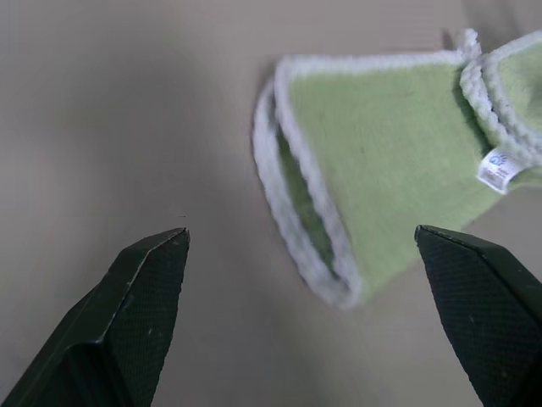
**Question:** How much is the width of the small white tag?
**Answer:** 23 mm

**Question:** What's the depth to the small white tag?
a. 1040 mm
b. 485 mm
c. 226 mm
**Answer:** c.

